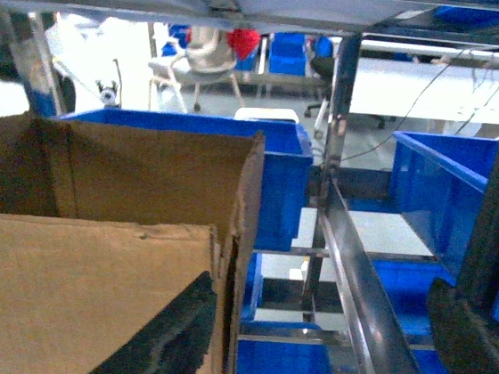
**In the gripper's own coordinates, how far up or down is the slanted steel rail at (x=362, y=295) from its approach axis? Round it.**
Down by 30 cm.

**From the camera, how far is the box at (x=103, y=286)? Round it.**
22 cm.

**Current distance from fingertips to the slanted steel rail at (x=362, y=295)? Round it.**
44 cm.

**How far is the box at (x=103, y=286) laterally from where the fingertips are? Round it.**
Left by 12 cm.

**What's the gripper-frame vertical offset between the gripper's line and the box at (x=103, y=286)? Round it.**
Down by 8 cm.

